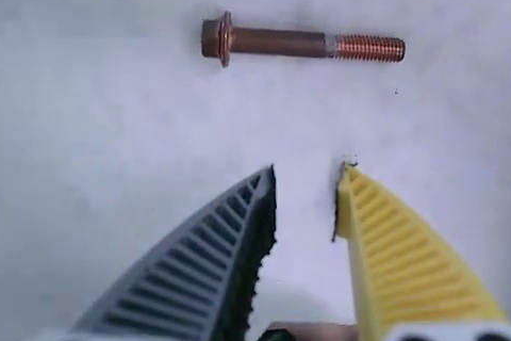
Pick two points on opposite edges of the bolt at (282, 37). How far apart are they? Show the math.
Physical span ≈ 6.4 cm
Edges: (200, 40), (380, 35)
Span in the image = √((380 - 200)² + (40 - 35)²) = 180 px
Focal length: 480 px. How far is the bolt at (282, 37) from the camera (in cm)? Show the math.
Depth = focal length × physical span / span in the image = 480 × 6.4 / 180 = 17.1 cm
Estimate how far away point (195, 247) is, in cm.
9.9
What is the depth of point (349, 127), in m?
0.193
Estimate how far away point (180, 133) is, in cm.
19.4
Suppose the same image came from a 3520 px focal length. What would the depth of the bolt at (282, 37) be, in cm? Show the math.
Depth = focal length × physical span / span in the image = 3520 × 6.4 / 180 = 125.2 cm
